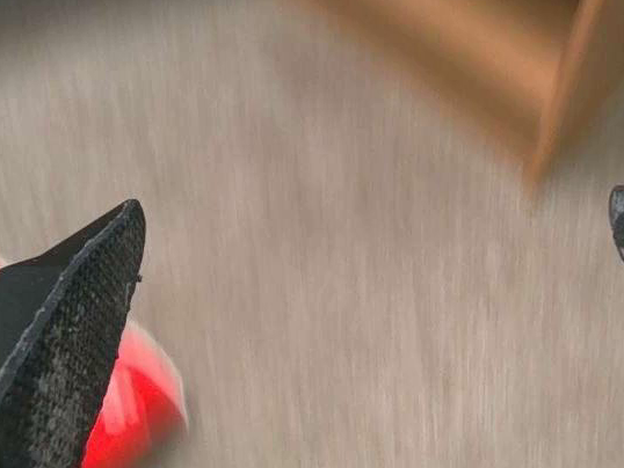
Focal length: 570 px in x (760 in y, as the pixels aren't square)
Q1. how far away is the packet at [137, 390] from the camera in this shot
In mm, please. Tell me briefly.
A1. It's 299 mm away.

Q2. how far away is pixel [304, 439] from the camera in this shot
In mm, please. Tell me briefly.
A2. It's 319 mm away.

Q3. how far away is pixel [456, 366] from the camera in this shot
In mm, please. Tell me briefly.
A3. It's 354 mm away.

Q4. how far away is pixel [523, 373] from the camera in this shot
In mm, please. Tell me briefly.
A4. It's 356 mm away.

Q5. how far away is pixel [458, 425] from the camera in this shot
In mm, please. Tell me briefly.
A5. It's 329 mm away.

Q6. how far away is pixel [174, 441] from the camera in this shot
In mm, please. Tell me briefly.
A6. It's 315 mm away.

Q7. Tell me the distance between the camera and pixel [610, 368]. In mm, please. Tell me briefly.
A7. Roughly 366 mm.

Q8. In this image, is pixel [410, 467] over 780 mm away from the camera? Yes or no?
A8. No

